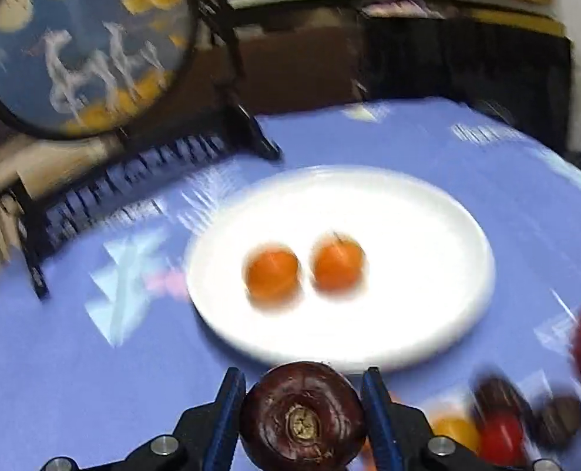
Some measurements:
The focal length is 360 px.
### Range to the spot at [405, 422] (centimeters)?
8.1

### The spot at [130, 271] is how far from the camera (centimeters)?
36.1

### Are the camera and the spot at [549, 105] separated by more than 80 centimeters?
yes

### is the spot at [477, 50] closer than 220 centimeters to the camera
yes

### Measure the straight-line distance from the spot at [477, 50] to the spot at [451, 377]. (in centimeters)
128.4

